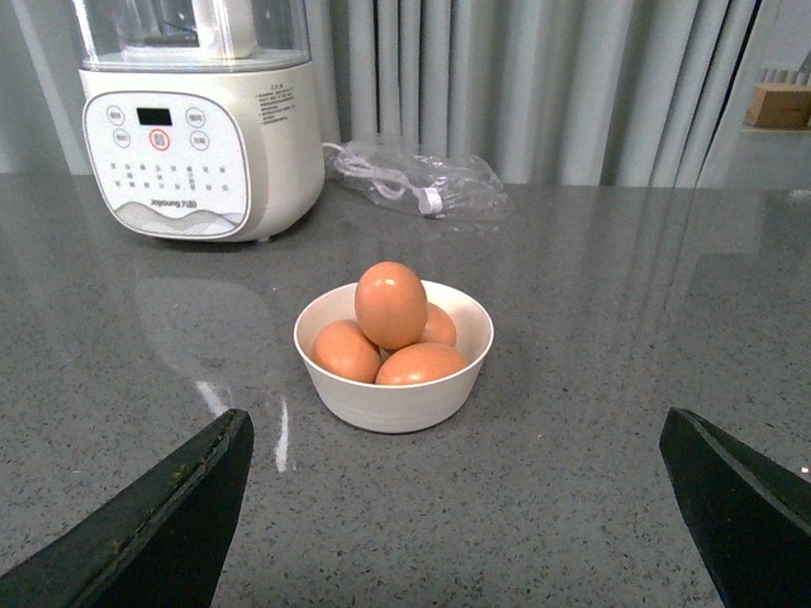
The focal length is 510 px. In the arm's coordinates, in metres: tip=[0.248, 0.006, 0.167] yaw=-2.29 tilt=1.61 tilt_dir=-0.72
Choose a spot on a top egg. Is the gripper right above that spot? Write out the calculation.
Top egg: at (392, 304)
Going straight down, the gripper lands: below the image
Offset right in the image: about -0.019 m
Offset up in the image: about 0.168 m
Image right, in the arm's axes = (cos(yaw), sin(yaw)) = (cos(-2.29), sin(-2.29)) = (-0.659, -0.752)
Image up, in the arm's axes = (-sin(yaw), cos(yaw)) = (0.752, -0.659)
Move = offset right * image right + offset up * image up = -0.019 * (-0.659, -0.752) + 0.168 * (0.752, -0.659) = (0.139, -0.096) m
Target = tip + move = (0.248, 0.006) + (0.139, -0.096) = (0.387, -0.090) m
Length of the move = sqrt(0.139^2 + (-0.096)^2) = 0.169 m
Lined up (within 0.02 m)? 0.169 >= 0.02, so no
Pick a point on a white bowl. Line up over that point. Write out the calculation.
White bowl: at (394, 392)
Going straight down, the gripper lands: below the image
Offset right in the image: about -0.017 m
Offset up in the image: about 0.132 m
Image right, in the arm's axes = (cos(yaw), sin(yaw)) = (cos(-2.29), sin(-2.29)) = (-0.659, -0.752)
Image up, in the arm's axes = (-sin(yaw), cos(yaw)) = (0.752, -0.659)
Move = offset right * image right + offset up * image up = -0.017 * (-0.659, -0.752) + 0.132 * (0.752, -0.659) = (0.110, -0.074) m
Target = tip + move = (0.248, 0.006) + (0.110, -0.074) = (0.358, -0.068) m
Length of the move = sqrt(0.110^2 + (-0.074)^2) = 0.133 m
Already lined up (within 0.02 m)? 0.133 >= 0.02, so no
